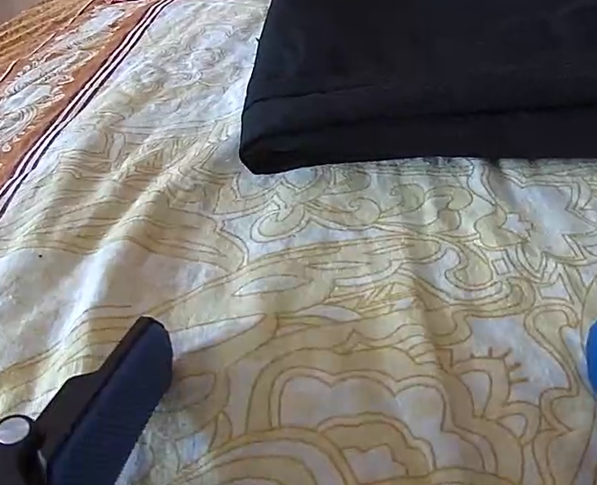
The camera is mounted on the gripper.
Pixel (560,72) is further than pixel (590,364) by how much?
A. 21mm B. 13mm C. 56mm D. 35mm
C.
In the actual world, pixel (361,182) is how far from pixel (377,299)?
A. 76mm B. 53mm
B.
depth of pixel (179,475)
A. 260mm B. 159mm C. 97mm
C.
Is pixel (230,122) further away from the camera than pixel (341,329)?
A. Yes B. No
A.
